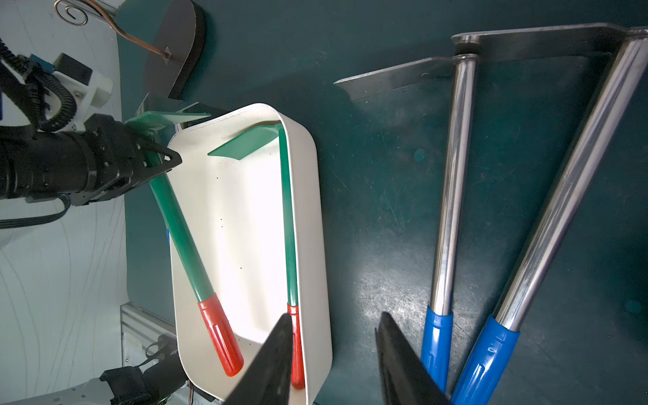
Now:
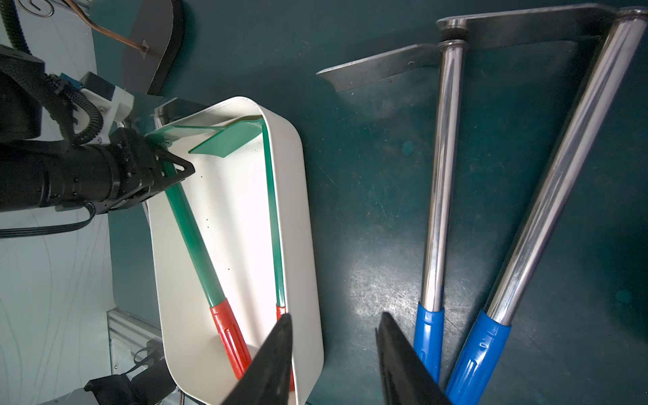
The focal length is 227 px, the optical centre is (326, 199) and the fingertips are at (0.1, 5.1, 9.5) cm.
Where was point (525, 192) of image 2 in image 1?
[535, 202]
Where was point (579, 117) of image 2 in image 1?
[590, 130]
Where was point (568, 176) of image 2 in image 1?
[578, 186]
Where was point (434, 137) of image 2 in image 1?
[446, 145]
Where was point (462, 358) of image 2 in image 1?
[470, 363]
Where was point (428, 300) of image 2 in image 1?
[437, 304]
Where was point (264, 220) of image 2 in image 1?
[277, 221]
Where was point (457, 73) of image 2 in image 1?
[470, 84]
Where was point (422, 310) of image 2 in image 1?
[430, 313]
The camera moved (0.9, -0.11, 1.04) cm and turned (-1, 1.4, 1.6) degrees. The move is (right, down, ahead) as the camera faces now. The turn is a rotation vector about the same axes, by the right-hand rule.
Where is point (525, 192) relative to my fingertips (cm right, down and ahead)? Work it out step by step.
In image 1: (535, 202)
Lens distortion: small
With the camera's turn undone = (535, 202) rotated by (1, -1.4, -1.6) degrees = (525, 192)
Shift in x = 525 - 525 = 0 px, too small to triangulate
Depth by eye ≈ 21.0 cm
Right of the camera = (x - centre x) × depth / focal length = (525 - 326) × 21.0 / 227 = 18.4 cm
Down from the camera = (y - centre y) × depth / focal length = (192 - 199) × 21.0 / 227 = -0.6 cm
Offset = (right, down, depth) - fingertips = (18.4, -0.6, 21.0) - (0.1, 5.1, 9.5) = (18.3, -5.7, 11.5) cm
Between the fingers? no
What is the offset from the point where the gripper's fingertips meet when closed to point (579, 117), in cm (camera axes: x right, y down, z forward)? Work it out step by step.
In image 1: (590, 130)
Lens distortion: small
With the camera's turn undone = (590, 130) rotated by (1, -1.4, -1.6) degrees = (577, 120)
Shift in y = 120 - 117 = 3 px, too small to triangulate
Depth by eye ≈ 17.9 cm
Right of the camera ≈ 20.0 cm
Down from the camera ≈ -6.0 cm
Offset = (right, down, depth) - fingertips = (20.0, -6.0, 17.9) - (0.1, 5.1, 9.5) = (19.9, -11.1, 8.4) cm
Between the fingers? no
